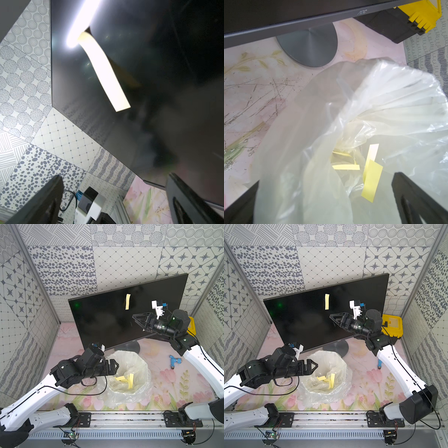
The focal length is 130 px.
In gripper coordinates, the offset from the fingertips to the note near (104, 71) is 0.4 in left, 2.6 in up and 2.4 in forward.
